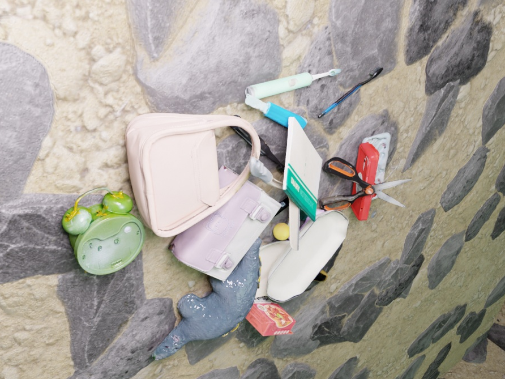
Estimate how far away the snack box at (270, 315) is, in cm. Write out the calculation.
Edge pixels: (255, 299), (291, 334)
Physical size parallel to the image plane: about 12.3 cm
Apparent size = sqrt((291 - 255)^2 + (334 - 299)^2) = 50 px
Focal length: about 520 px
Depth = focal length * physical size / apparent size = 520 * 12.3 / 50 = 127.9 cm
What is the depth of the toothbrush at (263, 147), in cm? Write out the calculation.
Edge pixels: (231, 126), (283, 172)
Physical size parallel to the image plane: about 13.6 cm
Apparent size = sqrt((283 - 231)^2 + (172 - 126)^2) = 69 px
Depth = focal length * physical size / apparent size = 520 * 13.6 / 69 = 102.5 cm
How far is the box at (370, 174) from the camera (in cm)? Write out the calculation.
Edge pixels: (376, 134), (362, 220)
Physical size parallel to the image plane: about 21.6 cm
Apparent size = sqrt((376 - 362)^2 + (220 - 134)^2) = 87 px
Depth = focal length * physical size / apparent size = 520 * 21.6 / 87 = 129.1 cm
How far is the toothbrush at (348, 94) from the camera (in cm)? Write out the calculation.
Edge pixels: (319, 118), (382, 67)
Physical size parallel to the image plane: about 17.3 cm
Apparent size = sqrt((382 - 319)^2 + (118 - 67)^2) = 81 px
Depth = focal length * physical size / apparent size = 520 * 17.3 / 81 = 111.1 cm
